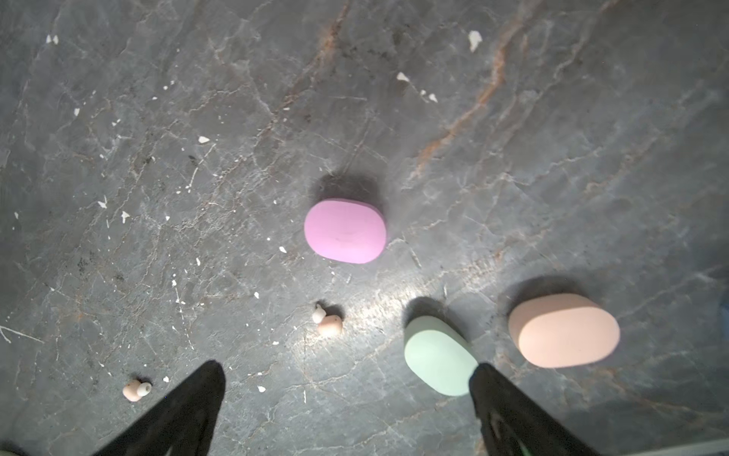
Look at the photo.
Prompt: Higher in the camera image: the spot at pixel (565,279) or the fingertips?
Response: the spot at pixel (565,279)

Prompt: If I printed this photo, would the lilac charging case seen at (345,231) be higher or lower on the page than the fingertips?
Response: higher

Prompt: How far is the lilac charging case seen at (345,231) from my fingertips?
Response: ~97 mm

